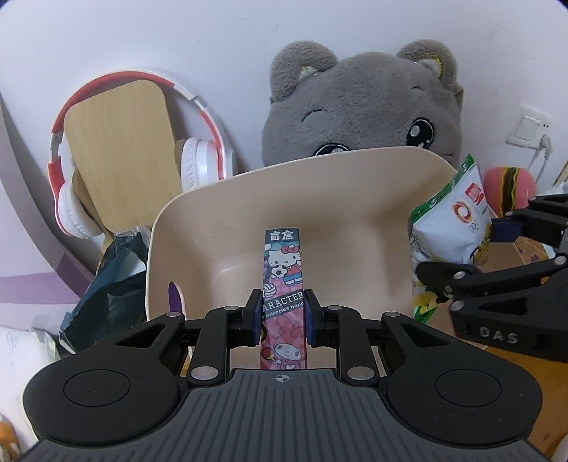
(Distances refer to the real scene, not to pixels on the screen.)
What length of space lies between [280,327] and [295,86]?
21.0 cm

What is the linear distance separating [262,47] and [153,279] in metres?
0.23

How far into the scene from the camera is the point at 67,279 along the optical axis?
0.998 feet

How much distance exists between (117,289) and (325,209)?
0.23 metres

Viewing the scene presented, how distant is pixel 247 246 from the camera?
28.2 centimetres

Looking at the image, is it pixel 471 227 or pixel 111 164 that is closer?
pixel 471 227

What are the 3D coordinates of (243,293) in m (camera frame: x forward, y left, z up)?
(0.276, 0.047, -0.061)

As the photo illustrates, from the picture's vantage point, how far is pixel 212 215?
23.8 centimetres

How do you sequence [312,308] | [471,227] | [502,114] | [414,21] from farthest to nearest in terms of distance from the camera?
[502,114] > [414,21] > [471,227] > [312,308]

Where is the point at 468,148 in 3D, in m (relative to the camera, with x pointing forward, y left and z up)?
(0.347, -0.291, 0.140)

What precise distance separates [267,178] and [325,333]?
0.16 metres

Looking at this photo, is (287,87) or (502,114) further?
(502,114)

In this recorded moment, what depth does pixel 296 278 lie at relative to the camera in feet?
0.46

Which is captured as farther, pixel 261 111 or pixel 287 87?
pixel 261 111

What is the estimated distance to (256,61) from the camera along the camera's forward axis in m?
0.23

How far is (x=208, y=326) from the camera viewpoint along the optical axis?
3.40 inches

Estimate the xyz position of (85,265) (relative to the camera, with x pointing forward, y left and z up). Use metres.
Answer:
(0.385, 0.371, -0.055)

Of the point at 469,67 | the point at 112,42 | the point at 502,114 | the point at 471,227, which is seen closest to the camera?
the point at 471,227

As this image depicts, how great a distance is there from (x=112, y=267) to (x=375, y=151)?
0.28 metres

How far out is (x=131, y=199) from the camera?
0.876 ft

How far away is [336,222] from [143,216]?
0.22 m

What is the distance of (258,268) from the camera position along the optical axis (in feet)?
0.95

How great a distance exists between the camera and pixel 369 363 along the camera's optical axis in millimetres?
66
